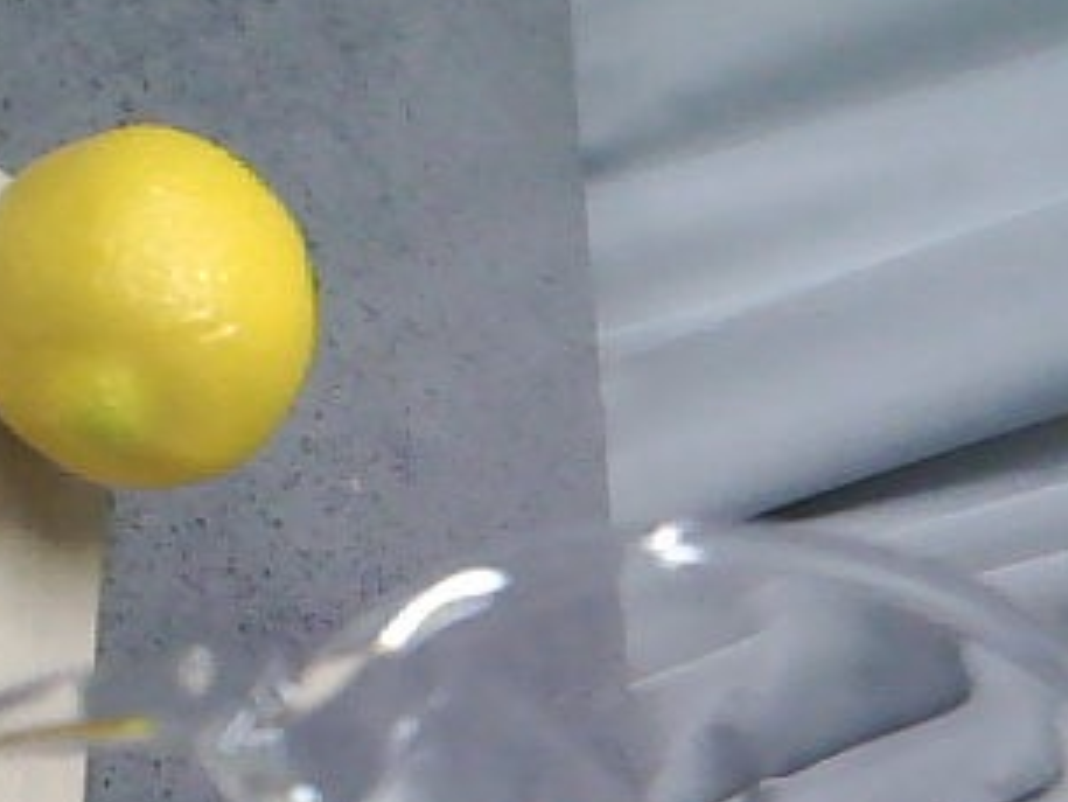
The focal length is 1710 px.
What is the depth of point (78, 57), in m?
0.432
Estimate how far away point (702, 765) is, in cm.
12.0
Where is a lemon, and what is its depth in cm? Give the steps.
Pixel: (138, 281)
Edge pixels: (138, 127), (138, 485)
Size in the image = 485 − 127 = 358 px
Physical size ≈ 6.9 cm
Depth = focal length × physical size ÷ size in the image = 1710 × 6.9 ÷ 358 = 33.0 cm
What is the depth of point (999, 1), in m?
0.734
